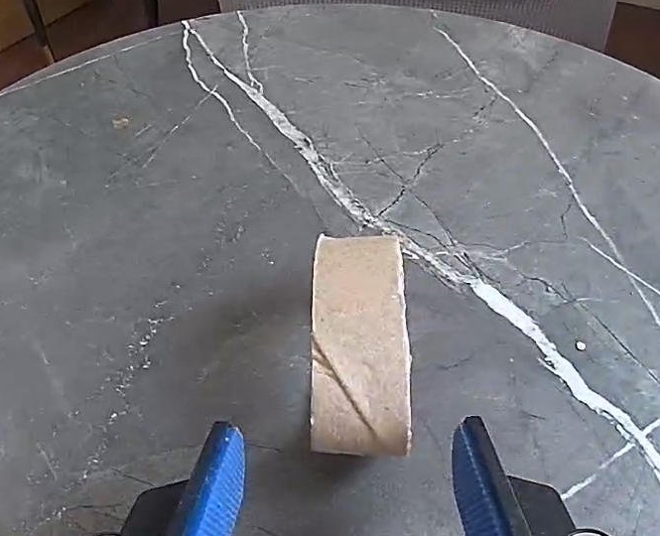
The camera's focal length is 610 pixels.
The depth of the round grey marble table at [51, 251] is 0.20 m.
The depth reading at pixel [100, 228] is 0.21 m.
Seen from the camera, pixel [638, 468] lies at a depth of 0.14 m.
